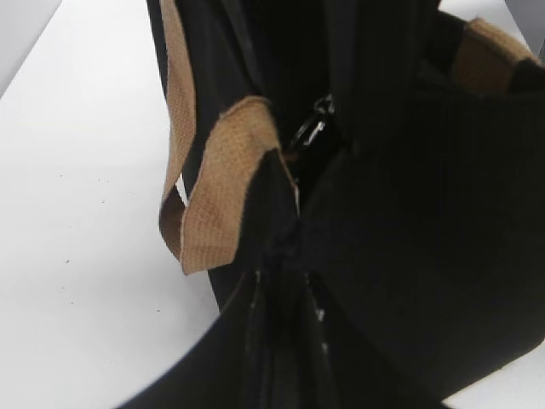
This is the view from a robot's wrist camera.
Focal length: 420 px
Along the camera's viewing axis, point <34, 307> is 30.5 centimeters out.
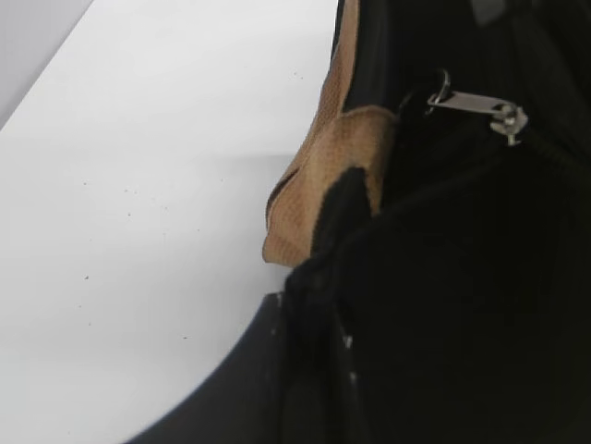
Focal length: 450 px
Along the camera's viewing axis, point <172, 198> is 35.3 centimeters out.
